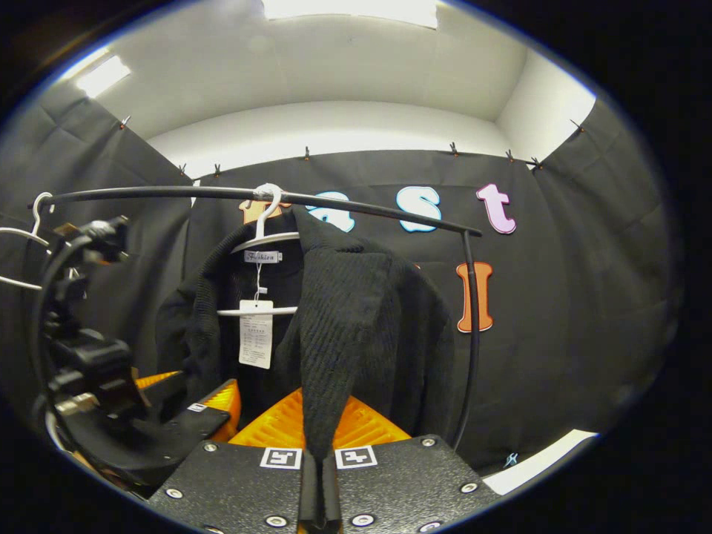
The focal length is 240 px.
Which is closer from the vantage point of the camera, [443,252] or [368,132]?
[443,252]

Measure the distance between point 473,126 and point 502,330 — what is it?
91.84 inches

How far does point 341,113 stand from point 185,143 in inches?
64.48

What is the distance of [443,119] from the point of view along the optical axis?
189.4 centimetres

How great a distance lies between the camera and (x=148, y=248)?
80.1 centimetres

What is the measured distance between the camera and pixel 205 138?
166.6cm

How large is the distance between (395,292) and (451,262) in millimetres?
779

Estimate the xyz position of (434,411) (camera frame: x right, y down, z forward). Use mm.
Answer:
(86, 159, 187)

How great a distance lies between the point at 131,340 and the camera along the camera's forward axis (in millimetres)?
601

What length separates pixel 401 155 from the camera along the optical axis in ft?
3.71

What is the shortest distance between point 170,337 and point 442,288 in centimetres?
86.6

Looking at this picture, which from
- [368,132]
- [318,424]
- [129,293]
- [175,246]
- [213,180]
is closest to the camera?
[318,424]

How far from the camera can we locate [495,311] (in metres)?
0.83

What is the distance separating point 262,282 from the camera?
28.4 cm

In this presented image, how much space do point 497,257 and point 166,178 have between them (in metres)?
1.70

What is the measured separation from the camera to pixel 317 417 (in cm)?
8.9

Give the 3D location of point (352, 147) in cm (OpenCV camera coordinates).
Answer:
(1.1, -77.9, 122.4)

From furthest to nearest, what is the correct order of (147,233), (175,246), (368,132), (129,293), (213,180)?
1. (368,132)
2. (213,180)
3. (175,246)
4. (147,233)
5. (129,293)

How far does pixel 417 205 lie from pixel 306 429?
1061 millimetres

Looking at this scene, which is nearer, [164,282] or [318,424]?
[318,424]

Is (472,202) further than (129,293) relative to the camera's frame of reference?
Yes

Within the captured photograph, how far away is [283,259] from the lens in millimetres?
289

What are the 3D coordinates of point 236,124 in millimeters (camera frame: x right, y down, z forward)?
(-1068, -1594, 1699)
